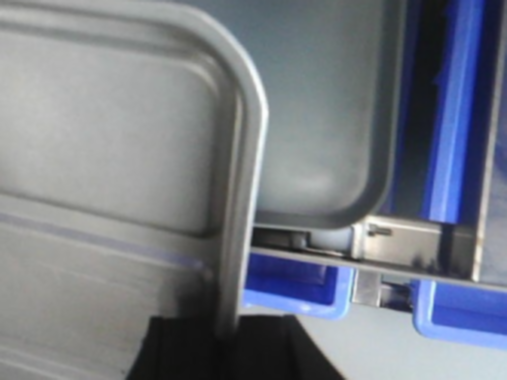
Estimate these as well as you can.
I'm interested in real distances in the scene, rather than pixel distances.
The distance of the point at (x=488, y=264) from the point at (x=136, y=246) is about 7.7 inches.
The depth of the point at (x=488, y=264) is 10.9 inches.
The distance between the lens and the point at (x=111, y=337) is 6.0 inches.
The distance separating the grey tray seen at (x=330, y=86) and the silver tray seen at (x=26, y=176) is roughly 7.7 inches.
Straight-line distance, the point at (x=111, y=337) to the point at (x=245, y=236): 2.3 inches.
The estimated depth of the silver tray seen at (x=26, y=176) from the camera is 5.9 inches.
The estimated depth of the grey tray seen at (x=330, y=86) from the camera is 12.1 inches.
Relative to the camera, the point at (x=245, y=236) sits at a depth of 4.8 inches.
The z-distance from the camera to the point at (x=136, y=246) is 5.6 inches.
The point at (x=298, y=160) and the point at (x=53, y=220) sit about 7.0 inches from each other.
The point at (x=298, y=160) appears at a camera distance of 12.1 inches.
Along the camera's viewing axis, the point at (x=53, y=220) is 5.9 inches out.
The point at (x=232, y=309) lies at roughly 4.4 inches from the camera.
